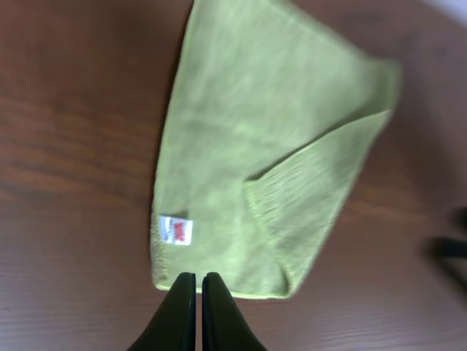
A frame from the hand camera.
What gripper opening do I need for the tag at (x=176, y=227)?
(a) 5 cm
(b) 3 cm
(b) 3 cm

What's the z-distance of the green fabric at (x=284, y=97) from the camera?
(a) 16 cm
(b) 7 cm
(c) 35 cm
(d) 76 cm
(c) 35 cm

